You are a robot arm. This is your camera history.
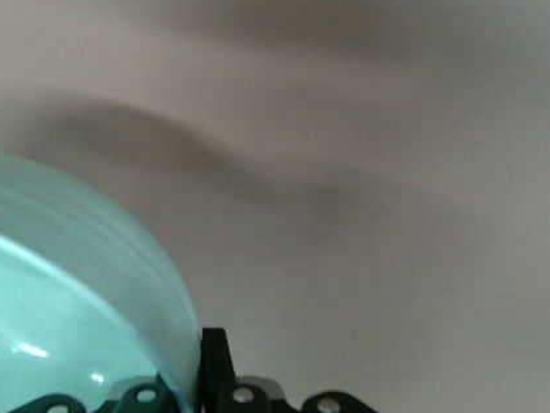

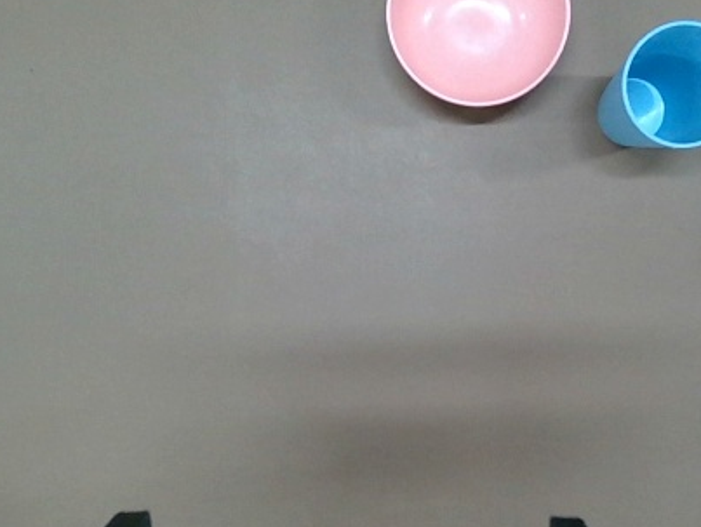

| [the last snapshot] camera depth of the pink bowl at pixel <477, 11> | 20.8 in |
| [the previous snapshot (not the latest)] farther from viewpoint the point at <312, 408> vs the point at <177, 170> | The point at <177, 170> |
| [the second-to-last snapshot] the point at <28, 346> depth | 6.8 in |
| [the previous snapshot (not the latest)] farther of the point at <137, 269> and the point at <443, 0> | The point at <443, 0> |
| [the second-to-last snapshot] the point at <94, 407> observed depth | 7.0 in |
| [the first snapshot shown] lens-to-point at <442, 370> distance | 9.3 in |
